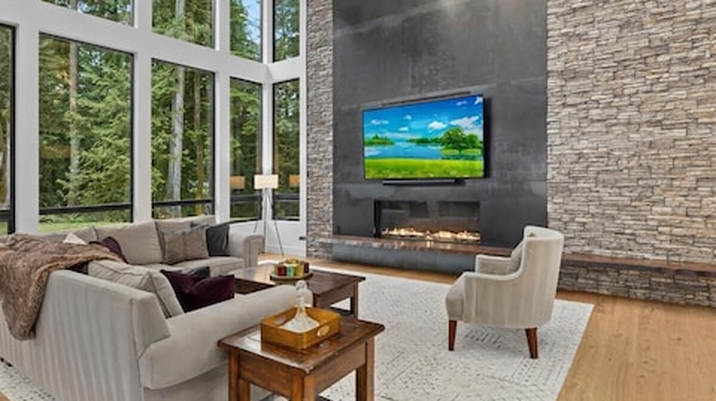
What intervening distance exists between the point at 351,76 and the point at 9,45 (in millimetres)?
3918

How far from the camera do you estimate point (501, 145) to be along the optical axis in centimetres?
518

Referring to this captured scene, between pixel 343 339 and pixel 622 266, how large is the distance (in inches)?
135

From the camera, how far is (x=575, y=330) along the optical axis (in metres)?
3.58

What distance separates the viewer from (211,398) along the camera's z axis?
217 cm

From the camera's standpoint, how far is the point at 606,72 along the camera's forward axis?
4474 mm

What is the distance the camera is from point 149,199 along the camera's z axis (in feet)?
19.9

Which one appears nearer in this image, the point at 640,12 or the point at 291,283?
the point at 291,283

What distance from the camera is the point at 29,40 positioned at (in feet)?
15.9

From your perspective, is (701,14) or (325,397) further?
(701,14)

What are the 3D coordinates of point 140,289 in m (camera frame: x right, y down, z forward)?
(-0.94, 0.39, 2.02)

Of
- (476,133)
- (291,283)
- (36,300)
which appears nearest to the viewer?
(36,300)

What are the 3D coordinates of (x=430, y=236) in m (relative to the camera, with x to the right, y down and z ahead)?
(0.96, 0.46, 5.84)

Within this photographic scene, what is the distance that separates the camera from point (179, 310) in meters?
2.15

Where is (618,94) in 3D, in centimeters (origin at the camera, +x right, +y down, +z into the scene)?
(268, -109, 442)

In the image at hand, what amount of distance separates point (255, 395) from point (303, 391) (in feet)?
2.63

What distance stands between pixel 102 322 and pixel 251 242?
302cm

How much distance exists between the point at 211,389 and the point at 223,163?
5.30m

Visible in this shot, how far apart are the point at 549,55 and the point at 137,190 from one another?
5328 mm

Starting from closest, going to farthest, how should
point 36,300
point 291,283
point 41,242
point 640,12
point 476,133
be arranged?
1. point 36,300
2. point 41,242
3. point 291,283
4. point 640,12
5. point 476,133

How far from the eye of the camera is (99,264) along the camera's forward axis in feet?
7.68

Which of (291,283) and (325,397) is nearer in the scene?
(325,397)

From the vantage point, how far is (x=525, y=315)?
9.95ft
